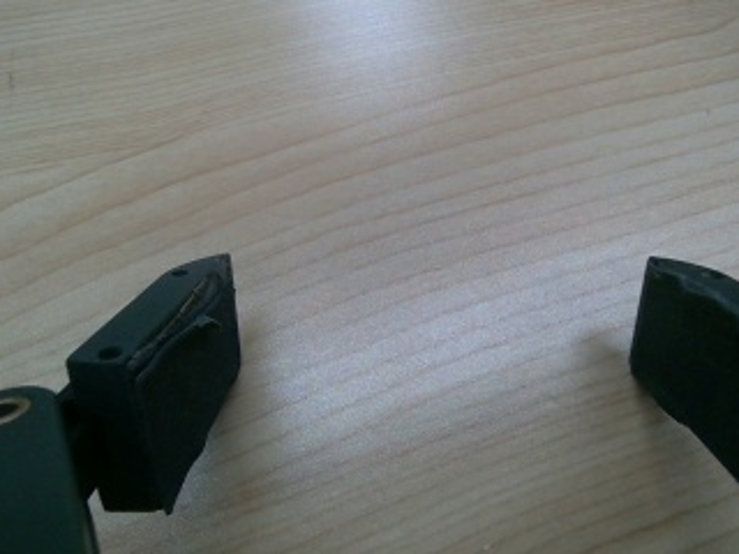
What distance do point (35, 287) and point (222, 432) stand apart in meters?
0.055

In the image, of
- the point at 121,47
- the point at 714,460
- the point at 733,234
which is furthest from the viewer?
the point at 121,47

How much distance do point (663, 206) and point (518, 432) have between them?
65 mm

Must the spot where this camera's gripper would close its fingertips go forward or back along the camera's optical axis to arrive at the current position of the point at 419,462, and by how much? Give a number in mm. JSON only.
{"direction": "back", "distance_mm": 19}

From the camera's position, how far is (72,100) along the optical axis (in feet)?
0.447

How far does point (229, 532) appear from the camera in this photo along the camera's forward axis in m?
0.089

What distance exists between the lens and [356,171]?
12.3 cm

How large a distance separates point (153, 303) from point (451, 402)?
0.186 ft

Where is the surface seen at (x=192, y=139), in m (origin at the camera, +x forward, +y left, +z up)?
(0.129, 0.045, 0.035)

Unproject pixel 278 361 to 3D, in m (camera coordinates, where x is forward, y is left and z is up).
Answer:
(0.102, 0.018, -0.017)

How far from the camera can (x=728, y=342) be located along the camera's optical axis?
0.207 ft

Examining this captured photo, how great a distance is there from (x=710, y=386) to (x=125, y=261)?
113mm

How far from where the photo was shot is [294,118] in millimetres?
131

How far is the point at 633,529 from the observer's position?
0.086 metres

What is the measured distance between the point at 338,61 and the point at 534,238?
7.4 centimetres

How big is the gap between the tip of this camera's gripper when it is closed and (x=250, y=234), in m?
0.043

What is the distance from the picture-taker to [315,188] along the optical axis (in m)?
0.121

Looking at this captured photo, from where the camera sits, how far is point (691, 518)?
0.086 meters

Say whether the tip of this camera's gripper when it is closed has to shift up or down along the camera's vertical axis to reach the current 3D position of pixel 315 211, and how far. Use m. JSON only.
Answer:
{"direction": "up", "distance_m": 0.017}

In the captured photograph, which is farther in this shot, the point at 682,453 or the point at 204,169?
the point at 204,169

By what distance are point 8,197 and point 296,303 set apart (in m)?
0.077

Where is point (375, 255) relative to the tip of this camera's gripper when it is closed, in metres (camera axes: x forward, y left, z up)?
(0.001, 0.012, 0.007)

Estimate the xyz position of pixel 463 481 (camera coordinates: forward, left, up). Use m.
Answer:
(0.091, -0.017, -0.037)

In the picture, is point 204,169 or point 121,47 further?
point 121,47

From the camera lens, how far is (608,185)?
0.388 feet

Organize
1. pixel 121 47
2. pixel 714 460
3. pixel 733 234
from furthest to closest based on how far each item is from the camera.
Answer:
pixel 121 47
pixel 733 234
pixel 714 460

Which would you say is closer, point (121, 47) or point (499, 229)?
point (499, 229)
